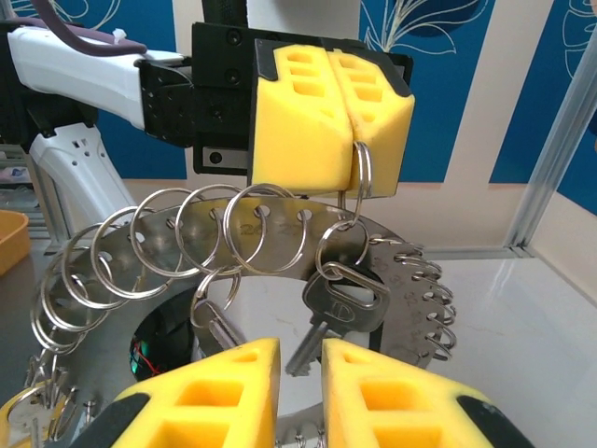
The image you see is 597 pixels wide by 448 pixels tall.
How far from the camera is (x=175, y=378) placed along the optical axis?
2.74 inches

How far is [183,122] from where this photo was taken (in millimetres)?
263

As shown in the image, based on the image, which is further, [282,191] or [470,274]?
[470,274]

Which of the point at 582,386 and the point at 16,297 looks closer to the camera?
the point at 582,386

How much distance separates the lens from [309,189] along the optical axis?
0.104 metres

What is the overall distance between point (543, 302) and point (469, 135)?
1.143 feet

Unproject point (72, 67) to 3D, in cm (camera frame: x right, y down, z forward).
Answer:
(-19.7, -13.7, 31.8)

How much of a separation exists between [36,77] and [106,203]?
0.448 feet

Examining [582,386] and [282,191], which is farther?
[582,386]

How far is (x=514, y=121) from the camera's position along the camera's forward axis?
739 millimetres

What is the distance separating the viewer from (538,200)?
2.711 ft

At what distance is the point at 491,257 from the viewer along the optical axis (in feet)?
2.671

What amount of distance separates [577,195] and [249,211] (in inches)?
34.12

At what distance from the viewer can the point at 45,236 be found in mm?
726

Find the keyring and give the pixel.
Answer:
(430,264)

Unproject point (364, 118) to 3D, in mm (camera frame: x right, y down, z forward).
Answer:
(19, -30, 105)

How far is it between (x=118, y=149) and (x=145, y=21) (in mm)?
226

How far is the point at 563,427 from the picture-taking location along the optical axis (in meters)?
0.462
